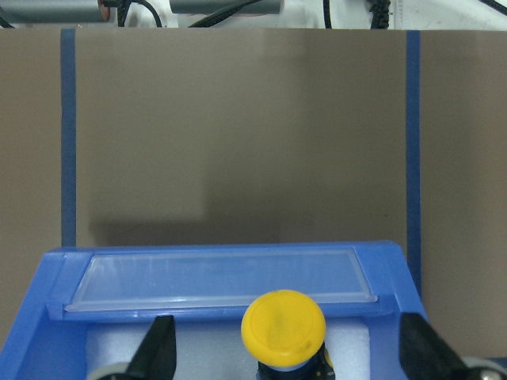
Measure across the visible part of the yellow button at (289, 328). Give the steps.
Real size ≈ 3.8 cm
Endpoints: (242, 328), (325, 328)
Size in pixels = 325 − 242 = 83 px
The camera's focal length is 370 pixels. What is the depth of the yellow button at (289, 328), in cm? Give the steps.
Depth = focal length × real size / size in pixels = 370 × 3.8 / 83 = 16.9 cm
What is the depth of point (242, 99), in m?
0.258
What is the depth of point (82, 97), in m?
0.254
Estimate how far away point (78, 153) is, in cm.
25.3
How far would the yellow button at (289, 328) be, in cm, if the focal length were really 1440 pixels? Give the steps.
Depth = focal length × real size / size in pixels = 1440 × 3.8 / 83 = 65.9 cm
